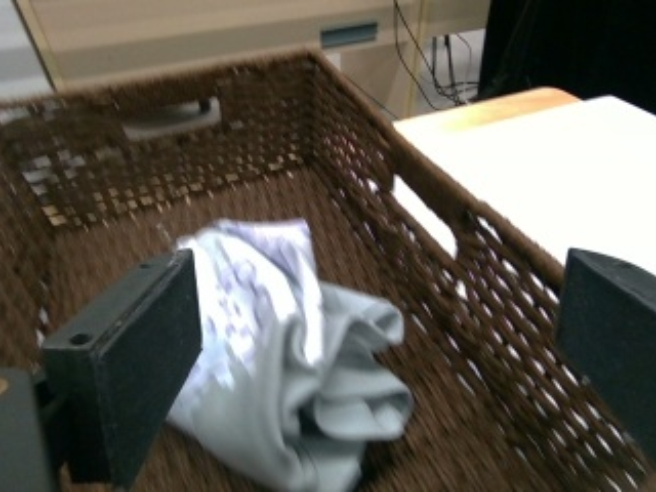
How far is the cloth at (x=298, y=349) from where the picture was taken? 19.3 cm
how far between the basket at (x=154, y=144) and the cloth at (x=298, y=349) 26.2 cm
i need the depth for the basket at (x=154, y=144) 37.7 cm
